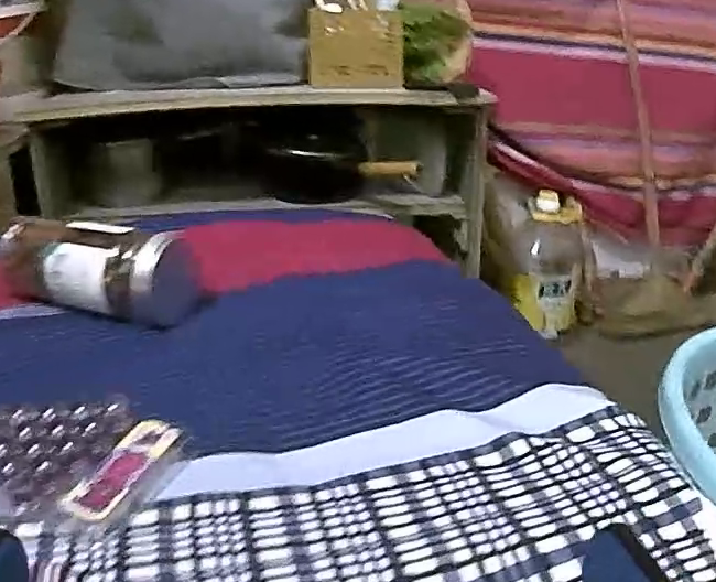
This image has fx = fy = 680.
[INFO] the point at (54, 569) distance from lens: 0.223 m
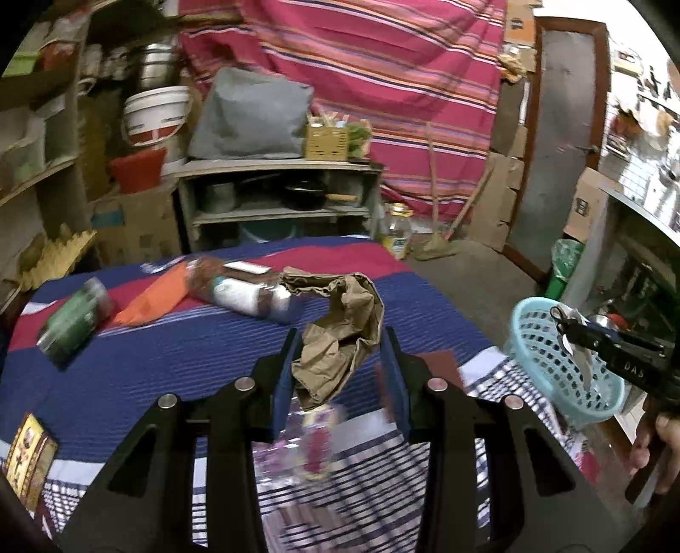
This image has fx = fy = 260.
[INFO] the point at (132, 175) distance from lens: 0.627 m
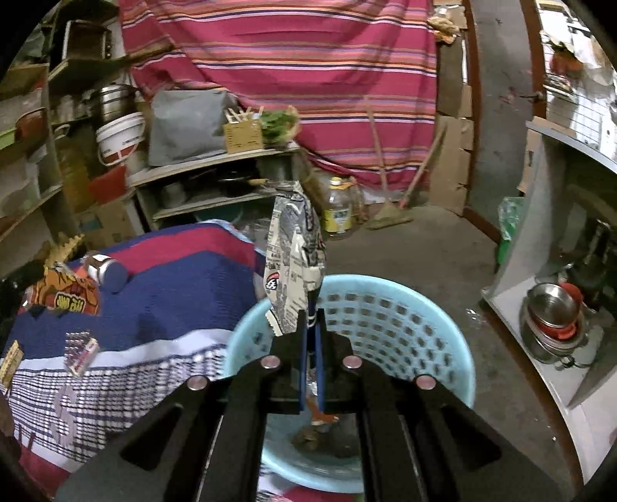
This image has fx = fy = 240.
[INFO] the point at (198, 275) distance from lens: 0.332 m
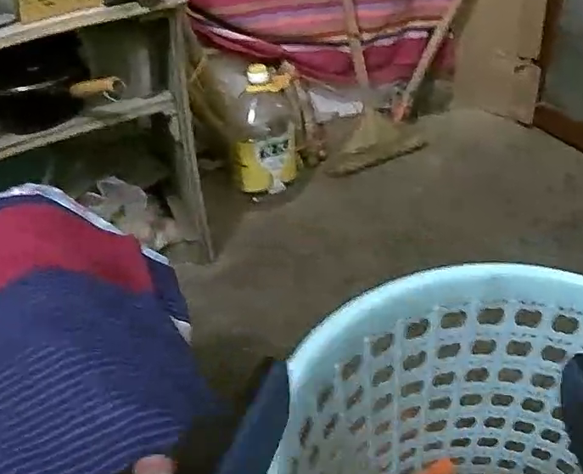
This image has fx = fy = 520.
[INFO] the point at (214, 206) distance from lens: 1.278 m
